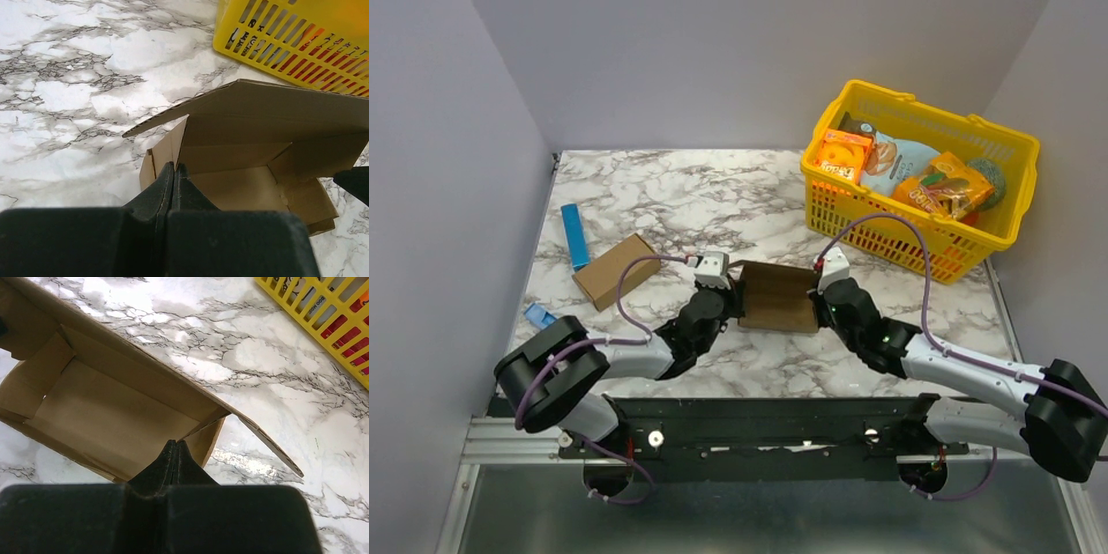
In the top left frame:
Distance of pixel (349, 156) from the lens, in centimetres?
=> Maybe 20.3 cm.
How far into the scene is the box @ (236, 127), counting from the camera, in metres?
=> Roughly 0.162 m from the viewpoint.
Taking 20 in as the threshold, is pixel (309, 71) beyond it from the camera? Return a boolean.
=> False
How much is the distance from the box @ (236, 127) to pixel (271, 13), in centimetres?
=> About 21.9 cm apart.
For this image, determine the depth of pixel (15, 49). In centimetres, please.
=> The camera is 25.7 cm from pixel (15, 49).
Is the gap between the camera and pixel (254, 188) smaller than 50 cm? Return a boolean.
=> True
